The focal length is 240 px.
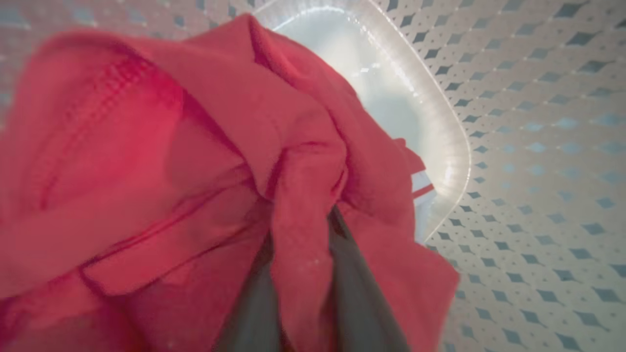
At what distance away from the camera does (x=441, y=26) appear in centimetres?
19.5

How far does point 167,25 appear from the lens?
0.421 feet

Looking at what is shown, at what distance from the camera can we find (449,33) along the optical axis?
19.4cm
